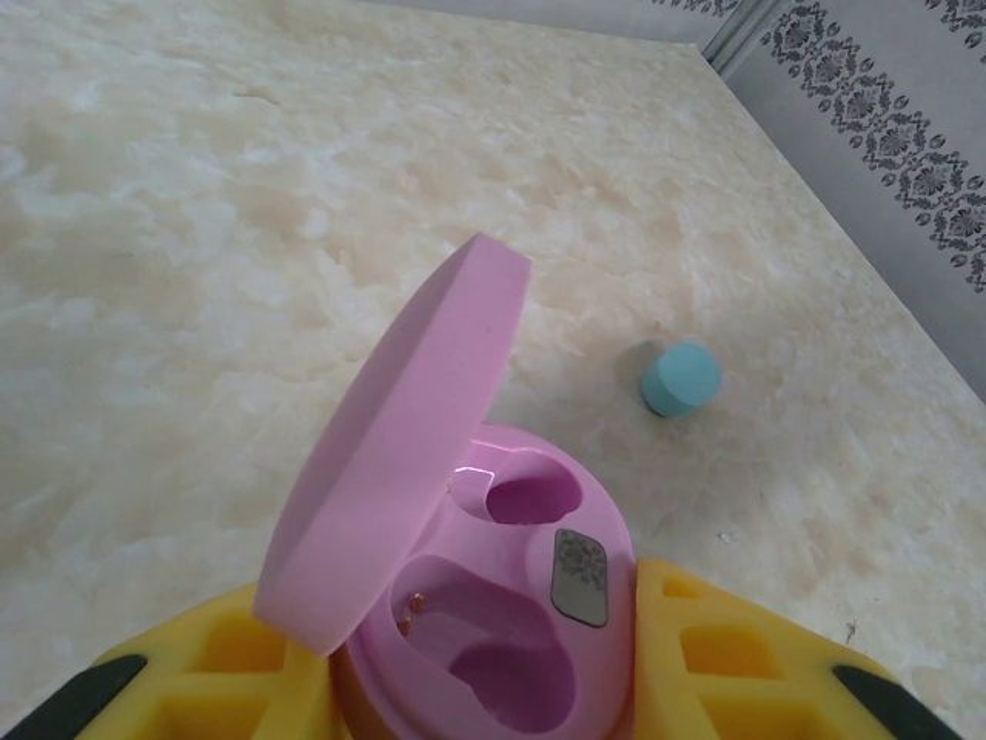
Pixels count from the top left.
Moving the pink charging case at 509,618 toward the blue case at 678,378: is that a move to the left or to the right in this view?
right
The blue case at 678,378 is staying where it is; to get the pink charging case at 509,618 there, must it go farther from the camera or closer to it?
farther
Would a finger opening of 4 inches be too small for the blue case at 678,378? (yes/no)
No
To bring the pink charging case at 509,618 over to the blue case at 678,378, does the robot need to move it down or up in the image?
up
